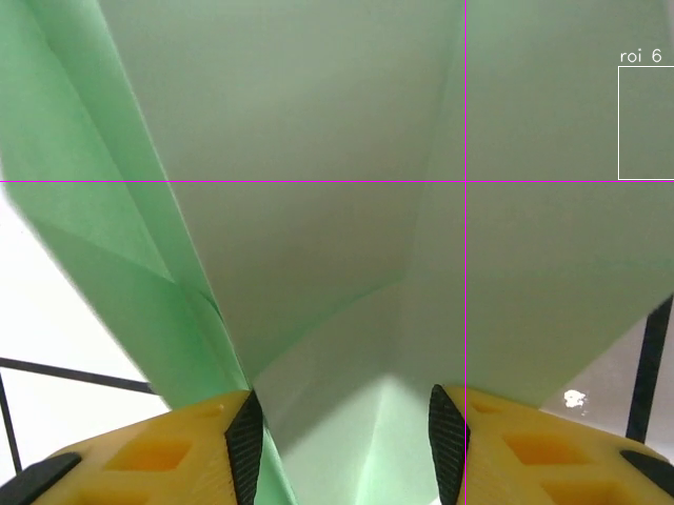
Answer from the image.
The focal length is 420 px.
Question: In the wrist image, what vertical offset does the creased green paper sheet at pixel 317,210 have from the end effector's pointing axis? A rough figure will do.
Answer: 4 cm up

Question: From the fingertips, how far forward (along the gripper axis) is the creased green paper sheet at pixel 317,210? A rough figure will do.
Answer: 2 cm

